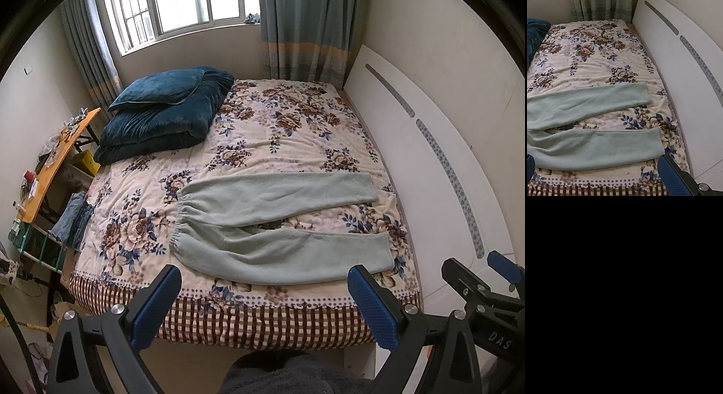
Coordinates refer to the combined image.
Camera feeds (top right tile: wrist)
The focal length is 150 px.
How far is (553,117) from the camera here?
76.1 centimetres

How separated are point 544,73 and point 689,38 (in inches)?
40.90

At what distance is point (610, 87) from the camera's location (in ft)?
3.110

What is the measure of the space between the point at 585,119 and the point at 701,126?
0.642 meters

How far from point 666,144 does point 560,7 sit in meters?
1.850

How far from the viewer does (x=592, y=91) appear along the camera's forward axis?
2.995 feet

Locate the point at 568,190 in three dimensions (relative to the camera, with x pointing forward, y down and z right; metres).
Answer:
(0.550, 0.433, -0.248)

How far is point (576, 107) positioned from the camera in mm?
826

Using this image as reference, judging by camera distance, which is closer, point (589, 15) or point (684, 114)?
point (684, 114)

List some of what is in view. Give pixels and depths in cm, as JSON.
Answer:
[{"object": "floral-quilted bed", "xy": [592, 56], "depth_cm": 112.0}]

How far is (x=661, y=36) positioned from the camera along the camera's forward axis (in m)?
1.094

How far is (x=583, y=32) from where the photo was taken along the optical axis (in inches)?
52.74

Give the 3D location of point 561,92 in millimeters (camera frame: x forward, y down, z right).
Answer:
(873, -41, -397)

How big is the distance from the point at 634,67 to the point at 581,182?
85.3 cm

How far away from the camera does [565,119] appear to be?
762 mm

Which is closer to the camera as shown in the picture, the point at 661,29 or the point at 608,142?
the point at 608,142

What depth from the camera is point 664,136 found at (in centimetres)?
79.2

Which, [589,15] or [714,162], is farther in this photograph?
[589,15]
